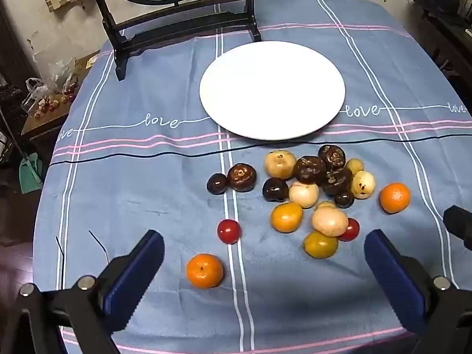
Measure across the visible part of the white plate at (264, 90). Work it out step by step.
True size: about 25.8 cm
Edges: (199, 90), (345, 90)
Size in pixels = 345 - 199 = 146 px
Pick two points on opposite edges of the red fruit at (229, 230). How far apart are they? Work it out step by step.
True size: about 3.2 cm
Edges: (229, 219), (229, 244)
Size in pixels = 244 - 219 = 25 px
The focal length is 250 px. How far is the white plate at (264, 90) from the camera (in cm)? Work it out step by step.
Distance = focal length * true size / size in pixels = 250 * 25.8 / 146 = 44.2 cm
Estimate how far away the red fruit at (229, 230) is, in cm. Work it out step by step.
Distance = focal length * true size / size in pixels = 250 * 3.2 / 25 = 32.0 cm
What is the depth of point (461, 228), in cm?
10.4
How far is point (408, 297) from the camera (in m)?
0.065
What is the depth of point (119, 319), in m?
0.063
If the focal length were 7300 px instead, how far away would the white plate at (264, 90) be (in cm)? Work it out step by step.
Distance = focal length * true size / size in pixels = 7300 * 25.8 / 146 = 1290.0 cm
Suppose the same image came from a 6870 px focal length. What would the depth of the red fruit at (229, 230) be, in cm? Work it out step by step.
Distance = focal length * true size / size in pixels = 6870 * 3.2 / 25 = 879.4 cm
